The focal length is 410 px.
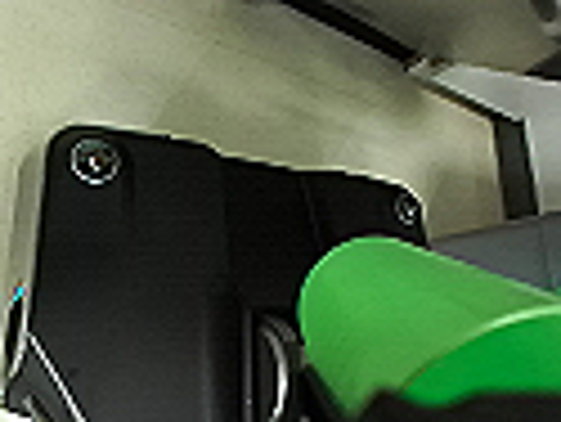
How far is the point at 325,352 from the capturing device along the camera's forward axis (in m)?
0.15

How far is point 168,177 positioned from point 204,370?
0.24 meters

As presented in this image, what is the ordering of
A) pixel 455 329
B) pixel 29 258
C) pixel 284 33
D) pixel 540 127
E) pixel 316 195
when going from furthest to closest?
pixel 540 127
pixel 284 33
pixel 316 195
pixel 29 258
pixel 455 329

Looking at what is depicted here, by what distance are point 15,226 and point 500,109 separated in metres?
1.58

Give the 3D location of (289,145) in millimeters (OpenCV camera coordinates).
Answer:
(21, -164, 1029)

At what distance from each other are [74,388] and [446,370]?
0.37m

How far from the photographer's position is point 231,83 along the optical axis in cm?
97.5

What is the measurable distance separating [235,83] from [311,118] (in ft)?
0.76

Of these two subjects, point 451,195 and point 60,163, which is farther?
point 451,195

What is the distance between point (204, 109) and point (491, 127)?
1187mm

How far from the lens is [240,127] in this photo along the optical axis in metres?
0.96

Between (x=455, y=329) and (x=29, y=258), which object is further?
(x=29, y=258)

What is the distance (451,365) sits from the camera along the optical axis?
16.1cm

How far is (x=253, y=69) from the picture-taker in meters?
1.02

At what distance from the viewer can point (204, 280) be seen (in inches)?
19.24

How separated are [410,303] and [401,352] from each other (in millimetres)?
21

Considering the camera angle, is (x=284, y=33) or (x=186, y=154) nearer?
(x=186, y=154)

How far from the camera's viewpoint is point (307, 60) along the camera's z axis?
1.13m

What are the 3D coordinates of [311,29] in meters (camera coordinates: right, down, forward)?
(0.088, -0.518, 1.167)

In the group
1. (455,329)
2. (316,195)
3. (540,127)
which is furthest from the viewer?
(540,127)

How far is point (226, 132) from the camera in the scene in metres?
0.94

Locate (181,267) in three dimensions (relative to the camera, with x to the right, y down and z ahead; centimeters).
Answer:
(-11.9, 6.7, 48.2)

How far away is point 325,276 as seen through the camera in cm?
18.3
